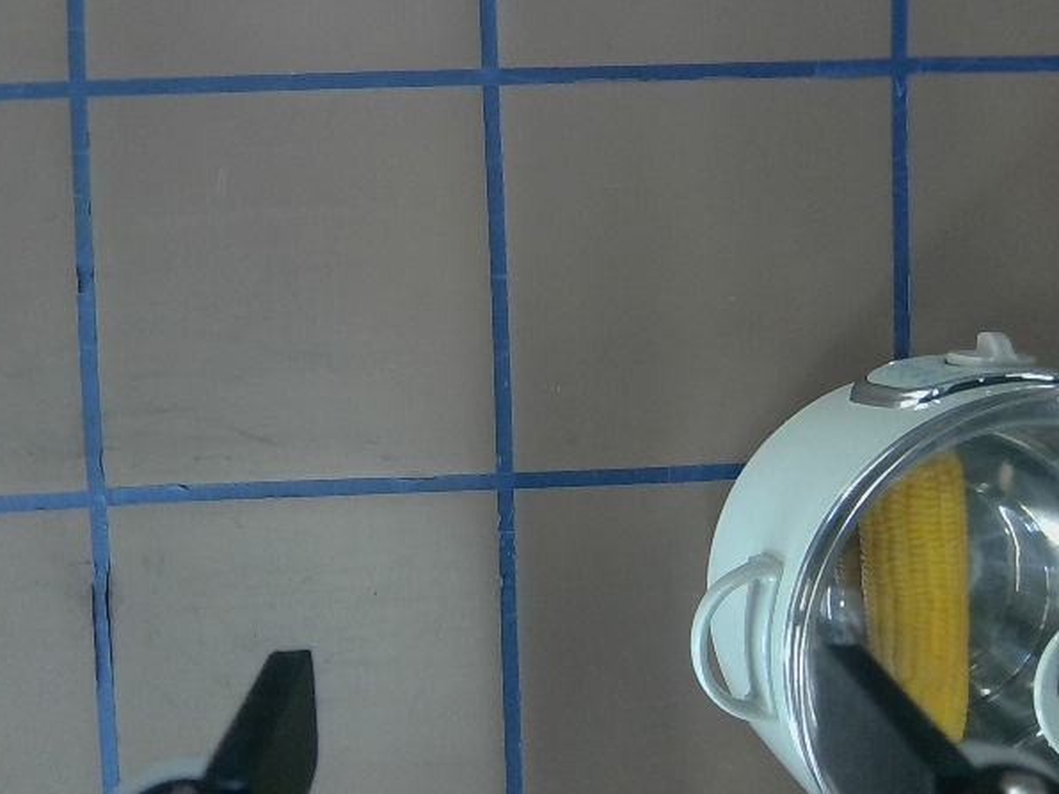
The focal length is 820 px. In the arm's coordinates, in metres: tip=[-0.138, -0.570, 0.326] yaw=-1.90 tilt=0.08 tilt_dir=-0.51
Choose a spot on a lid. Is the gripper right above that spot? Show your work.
Lid: pixel (930, 571)
Going straight down, the gripper lands at: (508, 454)
Gap right in the image ≈ 0.201 m
Gap up in the image ≈ -0.048 m
Image right, in the arm's axes = (cos(yaw), sin(yaw)) = (cos(-1.90), sin(-1.90)) = (-0.323, -0.946)
Image up, in the arm's axes = (-sin(yaw), cos(yaw)) = (0.946, -0.323)
Move = gap right × image right + gap up × image up = 0.201 × (-0.323, -0.946) + (-0.048) × (0.946, -0.323) = (-0.110, -0.175) m
Target = tip + move = (-0.138, -0.570) + (-0.110, -0.175) = (-0.248, -0.745) m
Distance to move = √((-0.110)² + (-0.175)²) = 0.207 m
Lined up (within 0.02 m)? 0.207 ≥ 0.02, so no
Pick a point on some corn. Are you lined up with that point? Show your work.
Corn: pixel (914, 528)
Going straight down, the gripper lands at: (508, 454)
Gap right in the image ≈ 0.193 m
Gap up in the image ≈ -0.027 m
Image right, in the arm's axes = (cos(yaw), sin(yaw)) = (cos(-1.90), sin(-1.90)) = (-0.323, -0.946)
Image up, in the arm's axes = (-sin(yaw), cos(yaw)) = (0.946, -0.323)
Move = gap right × image right + gap up × image up = 0.193 × (-0.323, -0.946) + (-0.027) × (0.946, -0.323) = (-0.088, -0.174) m
Target = tip + move = (-0.138, -0.570) + (-0.088, -0.174) = (-0.226, -0.744) m
Distance to move = √((-0.088)² + (-0.174)²) = 0.195 m
Lined up (within 0.02 m)? 0.195 ≥ 0.02, so no
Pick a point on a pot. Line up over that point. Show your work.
Pot: pixel (832, 553)
Going straight down, the gripper lands at: (508, 454)
Gap right in the image ≈ 0.141 m
Gap up in the image ≈ -0.031 m
Image right, in the arm's axes = (cos(yaw), sin(yaw)) = (cos(-1.90), sin(-1.90)) = (-0.323, -0.946)
Image up, in the arm's axes = (-sin(yaw), cos(yaw)) = (0.946, -0.323)
Move = gap right × image right + gap up × image up = 0.141 × (-0.323, -0.946) + (-0.031) × (0.946, -0.323) = (-0.075, -0.123) m
Target = tip + move = (-0.138, -0.570) + (-0.075, -0.123) = (-0.213, -0.693) m
Distance to move = √((-0.075)² + (-0.123)²) = 0.144 m
Lined up already (within 0.02 m)? 0.144 ≥ 0.02, so no
